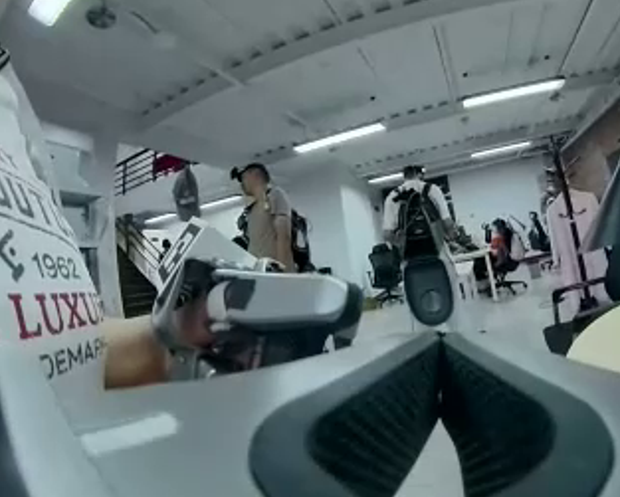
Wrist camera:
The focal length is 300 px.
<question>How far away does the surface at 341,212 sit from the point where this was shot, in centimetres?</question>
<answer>approximately 518.3 centimetres</answer>
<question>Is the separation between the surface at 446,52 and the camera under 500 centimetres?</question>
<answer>yes</answer>
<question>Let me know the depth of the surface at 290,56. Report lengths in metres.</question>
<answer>approximately 2.324 metres</answer>
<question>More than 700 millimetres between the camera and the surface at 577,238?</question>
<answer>yes</answer>
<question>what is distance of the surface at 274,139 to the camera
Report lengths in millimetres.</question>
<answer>approximately 4474 millimetres</answer>
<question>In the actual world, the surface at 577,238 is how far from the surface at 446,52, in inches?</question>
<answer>approximately 87.9 inches</answer>
